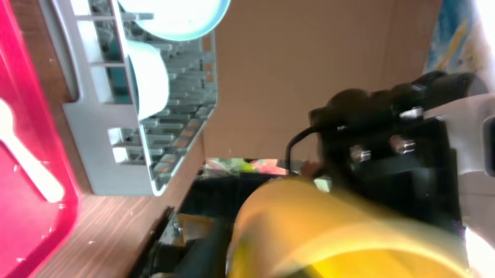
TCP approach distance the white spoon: 17.5 cm.
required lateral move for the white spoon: Left.
